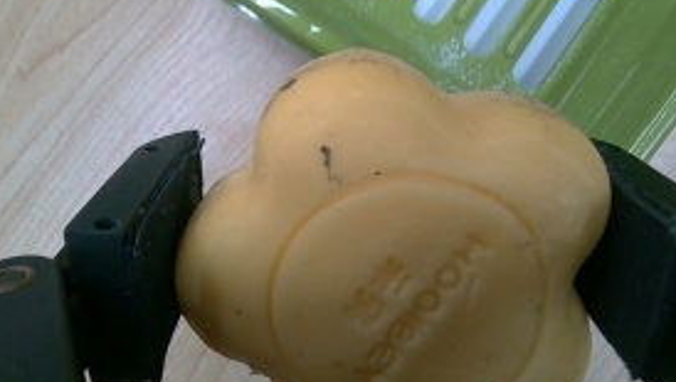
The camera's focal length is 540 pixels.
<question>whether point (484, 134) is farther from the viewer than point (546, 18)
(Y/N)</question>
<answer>N</answer>
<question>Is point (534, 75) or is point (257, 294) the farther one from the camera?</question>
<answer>Point (534, 75)</answer>
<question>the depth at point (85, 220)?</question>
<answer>66 millimetres</answer>
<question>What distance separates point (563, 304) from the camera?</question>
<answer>69 millimetres</answer>
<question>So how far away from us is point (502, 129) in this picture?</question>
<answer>65 millimetres</answer>
